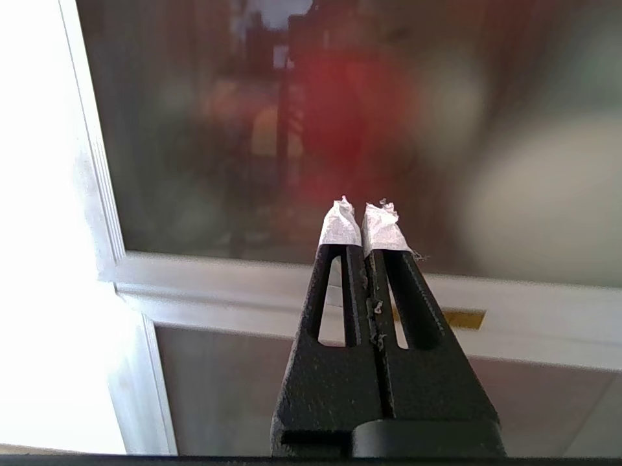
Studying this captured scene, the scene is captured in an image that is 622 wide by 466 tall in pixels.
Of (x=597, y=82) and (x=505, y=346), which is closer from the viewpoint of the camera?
(x=597, y=82)

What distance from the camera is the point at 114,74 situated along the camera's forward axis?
11.77 inches

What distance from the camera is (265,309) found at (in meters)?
0.384

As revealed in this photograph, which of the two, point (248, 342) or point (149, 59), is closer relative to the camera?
point (149, 59)

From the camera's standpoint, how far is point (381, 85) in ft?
0.925

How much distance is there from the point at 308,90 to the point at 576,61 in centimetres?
17.3

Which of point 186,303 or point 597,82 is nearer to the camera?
point 597,82

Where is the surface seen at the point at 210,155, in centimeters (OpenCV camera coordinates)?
(-7.7, -6.0, 32.5)

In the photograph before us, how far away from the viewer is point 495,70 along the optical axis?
26.7 centimetres

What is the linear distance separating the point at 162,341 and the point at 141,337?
0.021 meters

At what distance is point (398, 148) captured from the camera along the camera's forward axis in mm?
305

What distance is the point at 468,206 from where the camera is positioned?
323 mm

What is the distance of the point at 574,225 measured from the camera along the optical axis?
0.321 m

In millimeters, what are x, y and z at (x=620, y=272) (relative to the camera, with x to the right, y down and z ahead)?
(256, 32, 333)

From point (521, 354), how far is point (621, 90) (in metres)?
0.246

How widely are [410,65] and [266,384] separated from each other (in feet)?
1.105

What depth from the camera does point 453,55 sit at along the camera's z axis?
0.887ft

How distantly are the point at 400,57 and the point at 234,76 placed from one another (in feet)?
0.371

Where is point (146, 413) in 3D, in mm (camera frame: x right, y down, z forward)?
(-195, 214, 495)

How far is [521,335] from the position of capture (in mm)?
377

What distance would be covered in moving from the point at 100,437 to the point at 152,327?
2.182 feet
